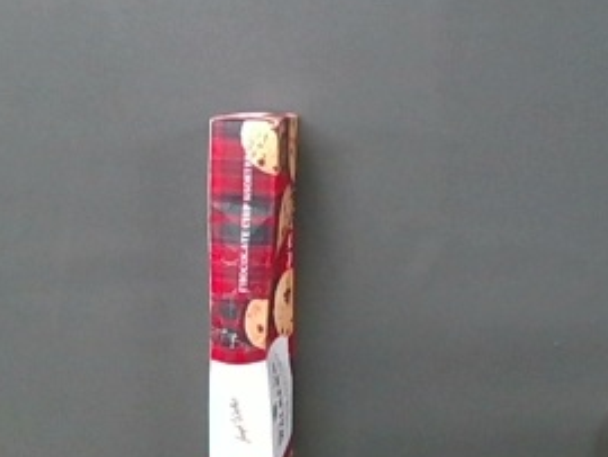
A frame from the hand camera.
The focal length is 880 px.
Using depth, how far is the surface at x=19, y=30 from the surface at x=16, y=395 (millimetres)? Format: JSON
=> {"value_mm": 250}
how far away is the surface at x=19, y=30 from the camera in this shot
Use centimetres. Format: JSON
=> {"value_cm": 58.3}
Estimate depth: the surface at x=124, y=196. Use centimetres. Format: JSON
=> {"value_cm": 59.6}
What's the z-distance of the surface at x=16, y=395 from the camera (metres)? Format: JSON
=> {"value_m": 0.618}
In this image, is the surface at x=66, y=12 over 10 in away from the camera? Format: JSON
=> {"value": true}
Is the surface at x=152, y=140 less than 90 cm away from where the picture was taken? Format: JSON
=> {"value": true}
